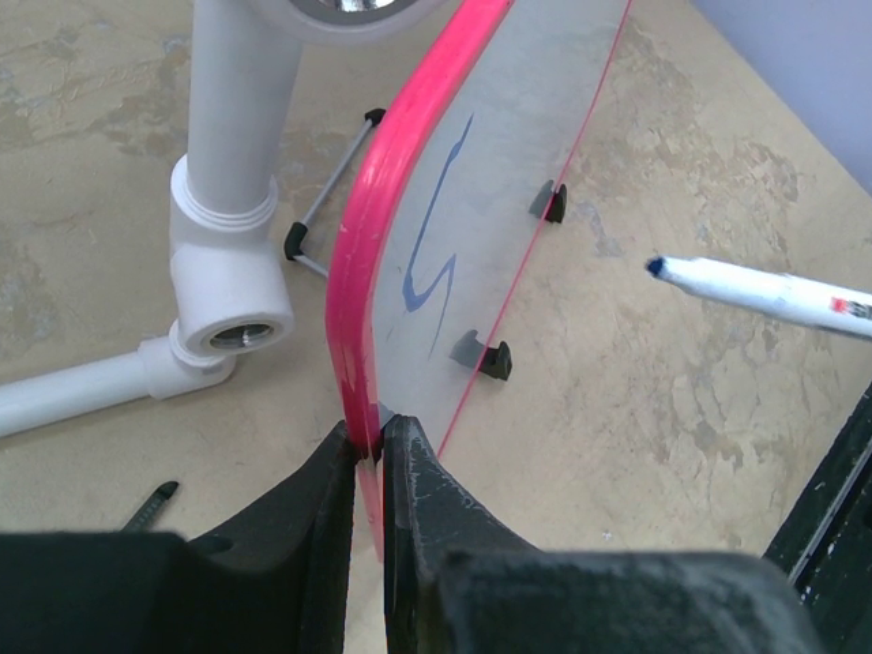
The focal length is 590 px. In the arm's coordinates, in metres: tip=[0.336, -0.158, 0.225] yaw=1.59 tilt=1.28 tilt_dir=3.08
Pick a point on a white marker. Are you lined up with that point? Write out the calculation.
White marker: at (808, 303)
Spot straight below the gripper: (295, 521)
Error right in the image ≈ 0.076 m
Error up in the image ≈ 0.016 m
Image right, in the arm's axes = (cos(yaw), sin(yaw)) = (cos(1.59), sin(1.59)) = (-0.019, 1.000)
Image up, in the arm's axes = (-sin(yaw), cos(yaw)) = (-1.000, -0.019)
Move = error right × image right + error up × image up = 0.076 × (-0.019, 1.000) + 0.016 × (-1.000, -0.019) = (-0.017, 0.076) m
Goal = tip + move = (0.336, -0.158) + (-0.017, 0.076) = (0.319, -0.082) m
Length of the move = √((-0.017)² + 0.076²) = 0.078 m
Lined up (within 0.02 m)? 0.078 ≥ 0.02, so no
